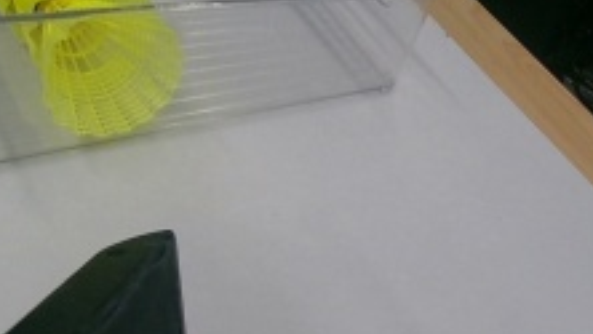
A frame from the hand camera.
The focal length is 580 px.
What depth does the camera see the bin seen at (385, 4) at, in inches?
12.2 inches
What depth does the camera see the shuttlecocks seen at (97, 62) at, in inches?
10.3 inches
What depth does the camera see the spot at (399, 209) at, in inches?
12.4 inches
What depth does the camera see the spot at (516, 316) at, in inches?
11.2 inches
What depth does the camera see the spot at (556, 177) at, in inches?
14.3 inches
